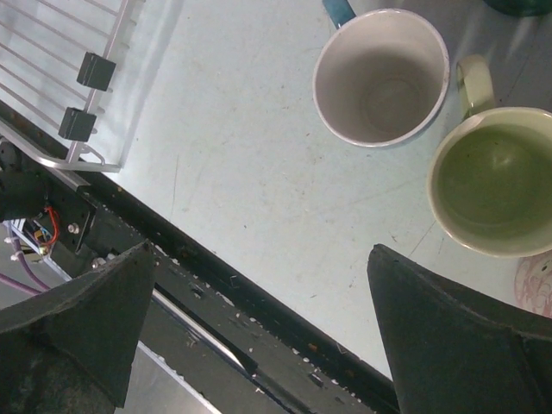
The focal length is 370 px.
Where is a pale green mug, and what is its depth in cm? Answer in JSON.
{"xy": [513, 183], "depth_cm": 28.2}
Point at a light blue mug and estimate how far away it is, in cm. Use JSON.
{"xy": [381, 69], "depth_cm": 29.7}
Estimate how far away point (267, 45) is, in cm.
36.1
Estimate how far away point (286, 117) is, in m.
0.36
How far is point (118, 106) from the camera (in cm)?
44.6
